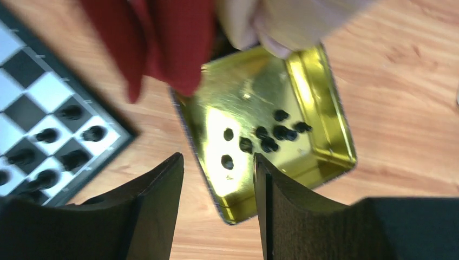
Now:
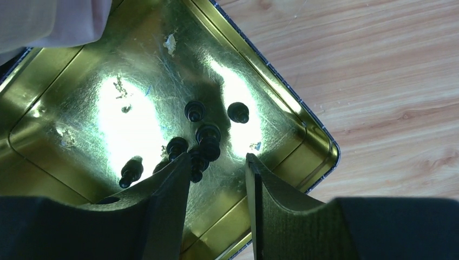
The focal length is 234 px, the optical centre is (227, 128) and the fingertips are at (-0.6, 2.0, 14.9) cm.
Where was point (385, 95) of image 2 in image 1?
[375, 154]
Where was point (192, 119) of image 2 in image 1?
[277, 119]
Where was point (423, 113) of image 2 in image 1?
[393, 175]
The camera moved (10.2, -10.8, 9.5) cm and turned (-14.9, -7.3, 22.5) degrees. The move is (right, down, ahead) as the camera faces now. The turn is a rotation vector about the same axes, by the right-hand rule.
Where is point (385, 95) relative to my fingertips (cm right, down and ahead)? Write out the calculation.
Match in image 1: (375, 154)
Lens distortion: small
With the camera's turn undone = (375, 154) rotated by (14.9, 7.3, -22.5) degrees = (413, 20)
Parallax in y = 20 - 95 = -75 px
Pixels from centre = 20 - 128 = -108 px
Depth = (focal length · move down - pixels from centre · move ahead) / parallax = (234 · (-10.8) - (-108) · 9.5) / (-75) = (-2527.2 - (-1026)) / (-75) = -1501.2 / (-75) = 20.0 cm
Right of the camera ≈ 13.7 cm
Down from the camera ≈ -2.9 cm
From the fingertips = (right, down, depth) - fingertips = (13.7, -2.9, 20.0) - (-0.6, 2.0, 14.9) = (14.3, -4.9, 5.1) cm
Is that point where the fingertips would close? no
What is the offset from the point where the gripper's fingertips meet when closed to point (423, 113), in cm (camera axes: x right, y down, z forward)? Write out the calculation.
Match in image 1: (393, 175)
Lens distortion: small
With the camera's turn undone = (393, 175) rotated by (14.9, 7.3, -22.5) degrees = (440, 35)
Parallax in y = 35 - 113 = -78 px
Pixels from centre = 35 - 128 = -93 px
Depth = (focal length · move down - pixels from centre · move ahead) / parallax = (234 · (-10.8) - (-93) · 9.5) / (-78) = (-2527.2 - (-883.5)) / (-78) = -1643.7 / (-78) = 21.1 cm
Right of the camera ≈ 18.0 cm
Down from the camera ≈ -1.4 cm
From the fingertips = (right, down, depth) - fingertips = (18.0, -1.4, 21.1) - (-0.6, 2.0, 14.9) = (18.6, -3.4, 6.2) cm
Is that point where the fingertips would close? no
